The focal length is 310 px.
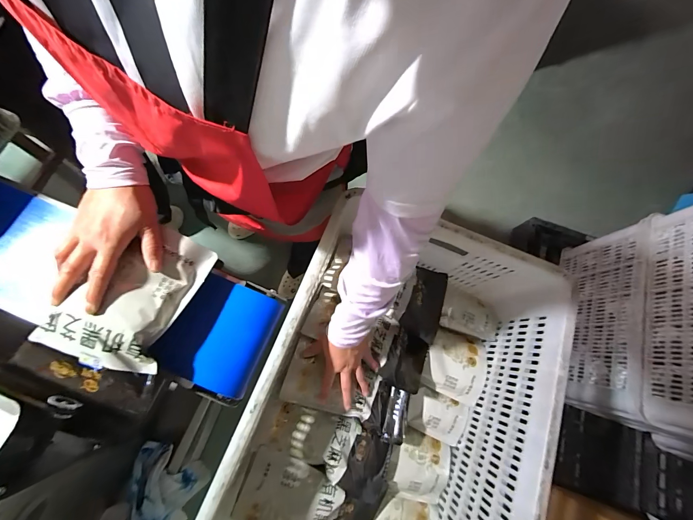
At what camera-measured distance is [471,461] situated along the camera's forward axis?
582 millimetres

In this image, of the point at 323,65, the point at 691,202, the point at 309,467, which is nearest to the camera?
the point at 323,65

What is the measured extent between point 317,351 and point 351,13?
52.8 centimetres

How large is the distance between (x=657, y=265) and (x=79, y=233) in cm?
126.6

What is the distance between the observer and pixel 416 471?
0.607 m

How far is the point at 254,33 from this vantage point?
152 mm

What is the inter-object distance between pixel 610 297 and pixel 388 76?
1.149m

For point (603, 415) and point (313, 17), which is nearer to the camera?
point (313, 17)

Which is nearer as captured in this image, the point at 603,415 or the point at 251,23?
the point at 251,23

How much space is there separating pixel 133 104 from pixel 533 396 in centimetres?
62.2

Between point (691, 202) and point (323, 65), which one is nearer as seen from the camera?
point (323, 65)

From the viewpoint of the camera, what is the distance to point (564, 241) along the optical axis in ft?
4.097

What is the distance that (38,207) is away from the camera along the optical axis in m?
0.423

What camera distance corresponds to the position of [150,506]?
0.437m

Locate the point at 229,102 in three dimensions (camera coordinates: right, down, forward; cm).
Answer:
(-7.2, -9.7, 18.6)

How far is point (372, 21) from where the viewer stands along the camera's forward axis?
0.133 metres

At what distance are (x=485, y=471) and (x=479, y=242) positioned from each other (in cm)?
39.4

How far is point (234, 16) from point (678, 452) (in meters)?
1.660

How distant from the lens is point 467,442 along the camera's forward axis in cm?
61.5

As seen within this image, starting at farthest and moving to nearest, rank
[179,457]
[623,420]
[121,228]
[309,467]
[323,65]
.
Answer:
1. [623,420]
2. [309,467]
3. [179,457]
4. [121,228]
5. [323,65]

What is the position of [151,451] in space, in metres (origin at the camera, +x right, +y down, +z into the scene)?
(-0.296, 0.291, 0.464)

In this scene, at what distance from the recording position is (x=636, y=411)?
2.552 ft

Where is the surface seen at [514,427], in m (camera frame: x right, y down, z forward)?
(0.276, 0.275, 0.512)
